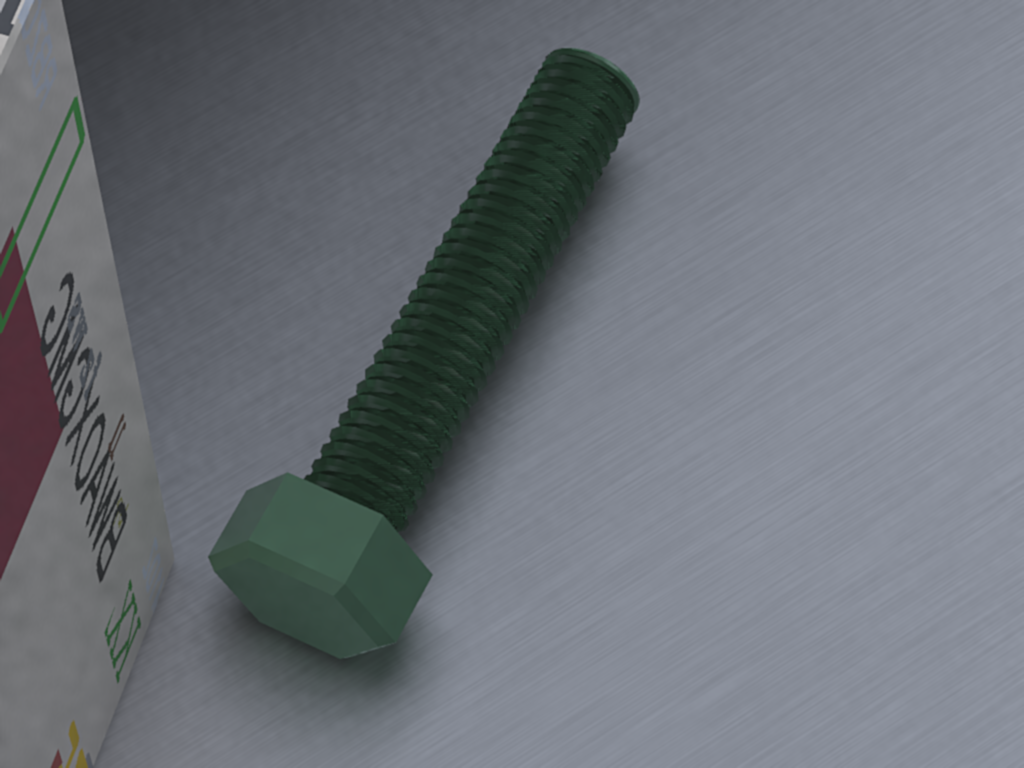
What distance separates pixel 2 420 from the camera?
0.484 metres

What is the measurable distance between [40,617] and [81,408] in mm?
34

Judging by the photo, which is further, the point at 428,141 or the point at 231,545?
the point at 428,141

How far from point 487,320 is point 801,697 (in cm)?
8.5

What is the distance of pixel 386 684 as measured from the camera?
23.80 inches

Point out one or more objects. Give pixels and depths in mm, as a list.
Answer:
- bolt (425, 378): 605 mm

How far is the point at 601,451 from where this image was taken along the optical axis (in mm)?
625

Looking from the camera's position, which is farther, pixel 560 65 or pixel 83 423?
pixel 560 65

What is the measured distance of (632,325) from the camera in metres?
0.636

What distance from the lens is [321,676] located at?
0.605m

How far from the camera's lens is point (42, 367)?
49.6 centimetres

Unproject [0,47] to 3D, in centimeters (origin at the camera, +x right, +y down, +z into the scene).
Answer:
(-6.4, -4.2, 44.0)

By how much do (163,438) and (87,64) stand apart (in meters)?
0.081

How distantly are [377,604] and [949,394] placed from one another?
116 millimetres

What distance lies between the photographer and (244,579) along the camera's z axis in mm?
593

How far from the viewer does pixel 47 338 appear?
494 mm

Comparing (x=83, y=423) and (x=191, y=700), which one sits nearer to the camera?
(x=83, y=423)

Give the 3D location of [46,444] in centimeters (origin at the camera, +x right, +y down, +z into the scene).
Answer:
(-6.8, 0.9, 51.0)
